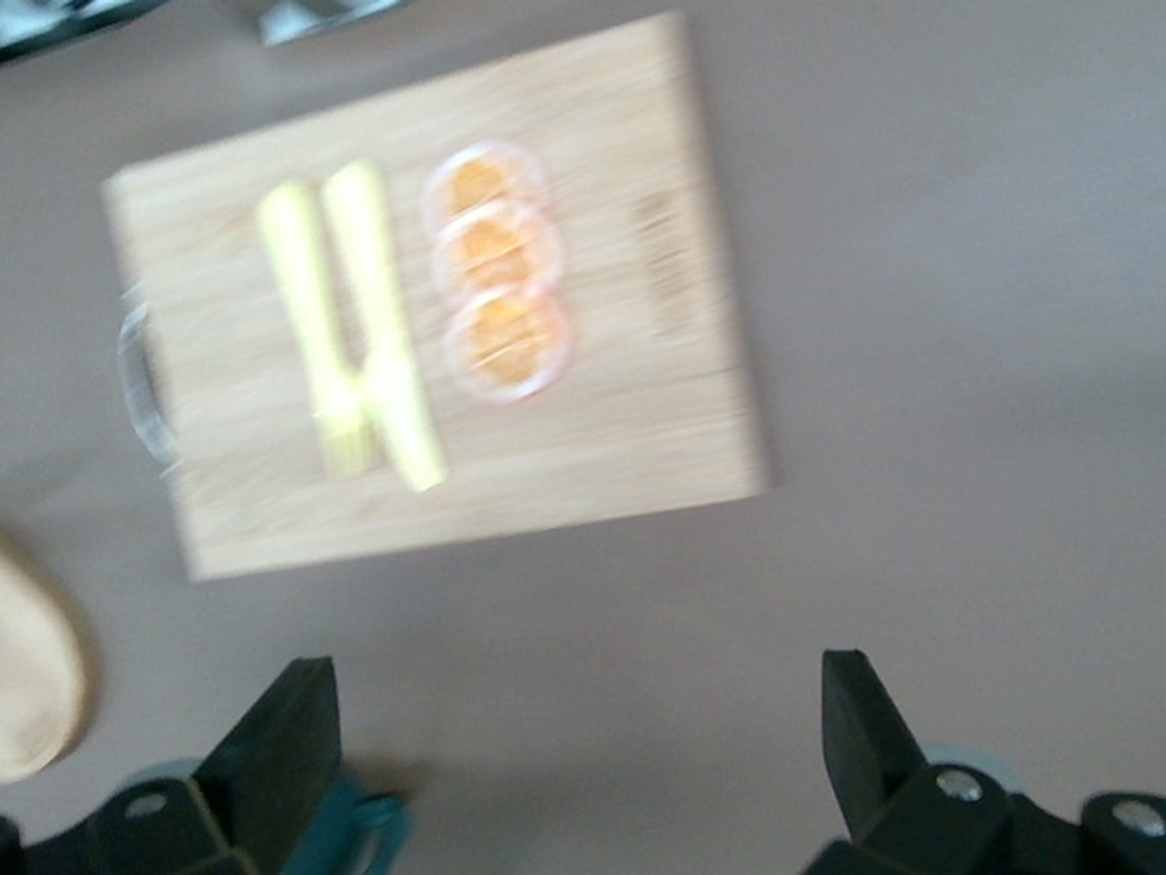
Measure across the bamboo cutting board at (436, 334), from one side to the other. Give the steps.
Physical size ~ 24.0 cm
Edges: (391, 92), (474, 539)
Apparent size = sqrt((474 - 391)**2 + (539 - 92)**2) = 455 px
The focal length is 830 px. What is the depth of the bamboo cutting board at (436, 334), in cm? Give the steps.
Distance from the camera = focal length * physical size / apparent size = 830 * 24.0 / 455 = 43.8 cm
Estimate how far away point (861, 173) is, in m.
0.40
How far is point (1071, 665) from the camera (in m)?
0.40
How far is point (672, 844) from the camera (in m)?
0.45
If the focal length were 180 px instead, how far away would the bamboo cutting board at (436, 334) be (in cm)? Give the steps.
Distance from the camera = focal length * physical size / apparent size = 180 * 24.0 / 455 = 9.5 cm
